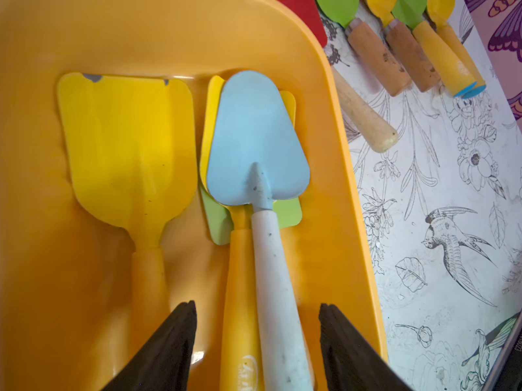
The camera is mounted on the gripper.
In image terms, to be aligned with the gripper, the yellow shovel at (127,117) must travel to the right.
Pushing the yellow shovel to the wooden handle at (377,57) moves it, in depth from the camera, farther
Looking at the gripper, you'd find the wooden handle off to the right in this shot.
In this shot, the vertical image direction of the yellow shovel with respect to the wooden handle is down.
